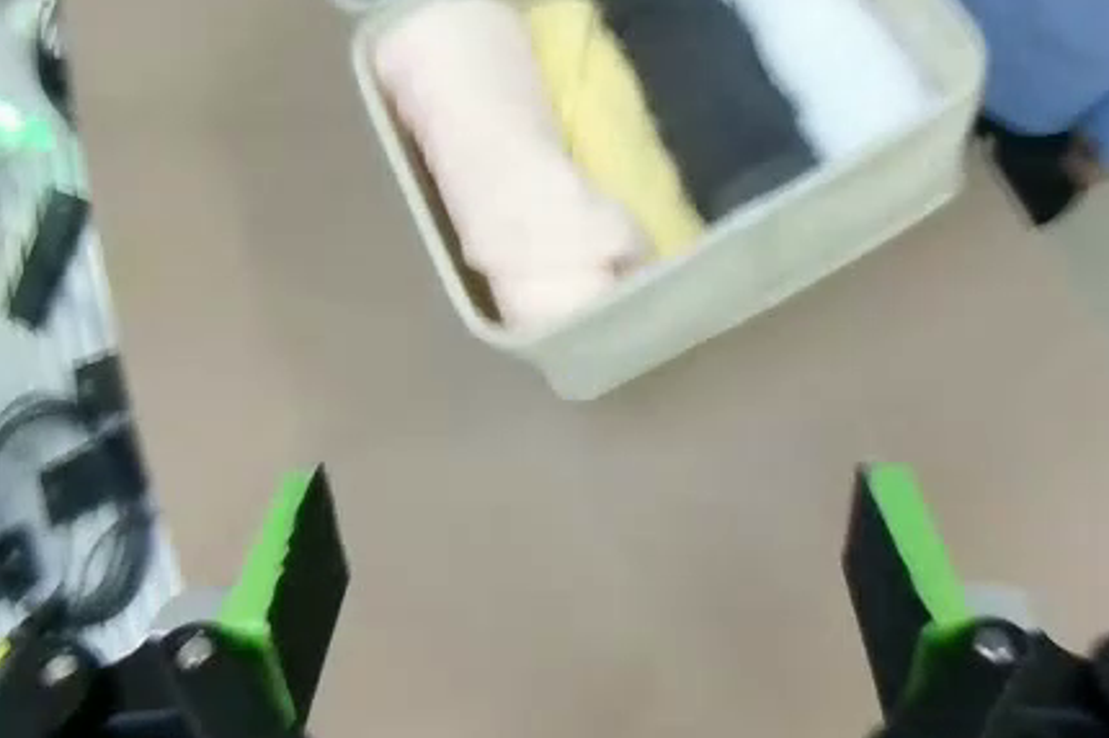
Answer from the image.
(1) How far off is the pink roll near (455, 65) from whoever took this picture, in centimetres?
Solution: About 49.2 centimetres.
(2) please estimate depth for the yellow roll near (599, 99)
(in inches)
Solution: About 20.5 inches.
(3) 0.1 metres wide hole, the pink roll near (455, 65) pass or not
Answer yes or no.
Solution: Yes.
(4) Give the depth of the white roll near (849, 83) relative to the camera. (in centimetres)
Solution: About 48.9 centimetres.
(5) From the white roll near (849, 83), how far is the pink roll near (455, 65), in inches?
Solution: About 8.4 inches.
